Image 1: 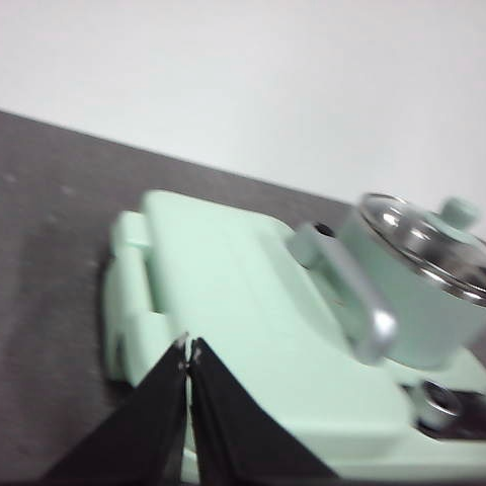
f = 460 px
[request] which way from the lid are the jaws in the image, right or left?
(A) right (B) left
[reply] (B) left
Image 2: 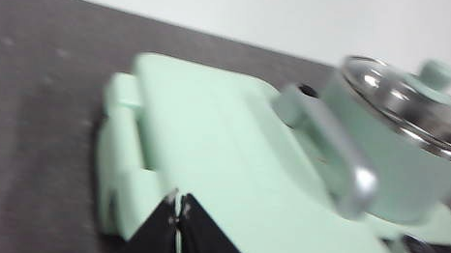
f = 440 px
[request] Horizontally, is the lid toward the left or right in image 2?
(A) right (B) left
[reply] (A) right
